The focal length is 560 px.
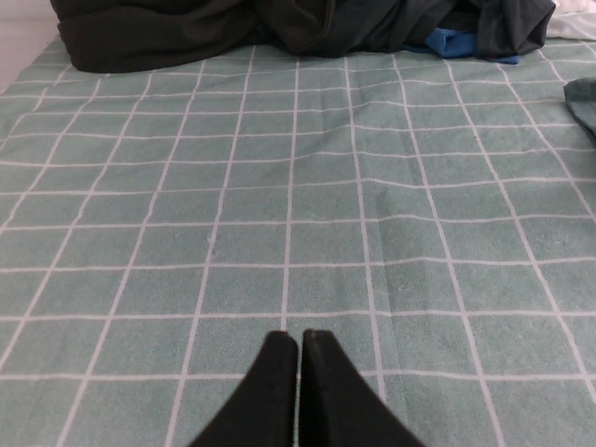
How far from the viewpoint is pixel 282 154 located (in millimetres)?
433

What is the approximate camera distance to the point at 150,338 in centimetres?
29.4

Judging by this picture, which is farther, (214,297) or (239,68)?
(239,68)

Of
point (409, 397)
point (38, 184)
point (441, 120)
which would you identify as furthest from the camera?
point (441, 120)

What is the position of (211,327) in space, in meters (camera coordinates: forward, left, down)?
(0.298, 0.046, 0.056)

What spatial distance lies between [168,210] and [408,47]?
32.9cm

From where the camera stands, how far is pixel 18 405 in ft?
0.869

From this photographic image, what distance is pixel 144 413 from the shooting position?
25.9 centimetres

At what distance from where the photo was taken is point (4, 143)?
463mm

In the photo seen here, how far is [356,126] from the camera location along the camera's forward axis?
45.9cm

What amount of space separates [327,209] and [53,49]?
430 millimetres

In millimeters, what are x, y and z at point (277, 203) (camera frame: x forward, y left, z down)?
(381, 14, -13)

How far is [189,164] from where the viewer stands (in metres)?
0.428

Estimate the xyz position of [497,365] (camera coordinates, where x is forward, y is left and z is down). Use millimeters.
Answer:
(271, -96, 69)

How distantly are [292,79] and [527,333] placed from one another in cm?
34.1

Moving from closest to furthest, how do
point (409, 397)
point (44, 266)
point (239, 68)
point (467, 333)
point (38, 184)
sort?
point (409, 397), point (467, 333), point (44, 266), point (38, 184), point (239, 68)

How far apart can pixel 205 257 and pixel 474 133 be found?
238mm

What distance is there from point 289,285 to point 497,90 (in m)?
0.299

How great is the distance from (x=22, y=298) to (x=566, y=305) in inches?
11.85

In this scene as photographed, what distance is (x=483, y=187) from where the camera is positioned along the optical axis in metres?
0.387

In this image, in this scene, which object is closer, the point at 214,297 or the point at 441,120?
the point at 214,297

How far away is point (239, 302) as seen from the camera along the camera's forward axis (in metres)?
0.311

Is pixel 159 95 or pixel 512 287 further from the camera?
pixel 159 95
